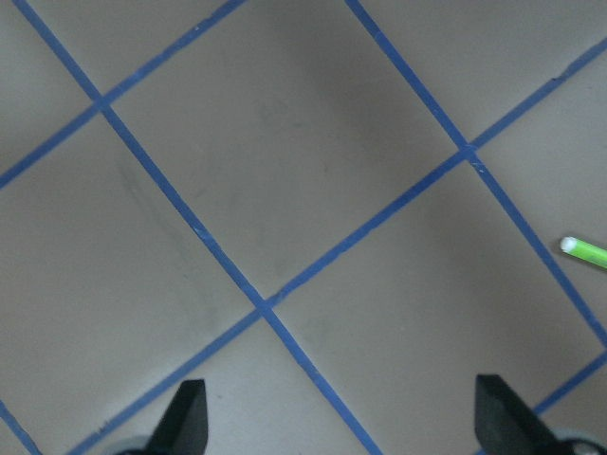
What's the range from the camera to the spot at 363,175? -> Around 40.8 cm.
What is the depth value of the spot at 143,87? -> It's 40.0 cm away.
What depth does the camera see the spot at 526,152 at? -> Approximately 41.3 cm.
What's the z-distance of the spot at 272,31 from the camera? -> 40.2 cm or so.
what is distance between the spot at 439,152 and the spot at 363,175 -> 7.4 cm or so.
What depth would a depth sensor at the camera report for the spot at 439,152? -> 41.0 cm.
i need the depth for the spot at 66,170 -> Estimated at 39.8 cm.
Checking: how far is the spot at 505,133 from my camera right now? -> Roughly 41.2 cm.
